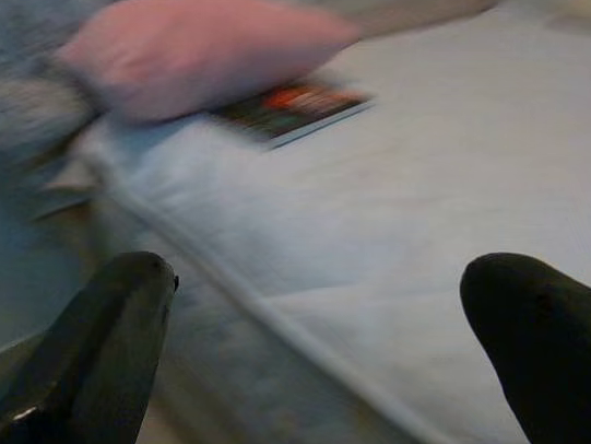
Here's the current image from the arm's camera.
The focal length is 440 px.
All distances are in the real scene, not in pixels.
The vector from the spot at pixel 409,436 to the spot at pixel 576,342 has a length of 29.7 cm.
The spot at pixel 0,263 is farther from the camera than the spot at pixel 576,342 by 80.6 cm.
The camera sees the spot at pixel 316,147 at a depth of 55.3 cm.
Between the spot at pixel 199,55 and the spot at pixel 409,436, the one closer to the camera is the spot at pixel 409,436.
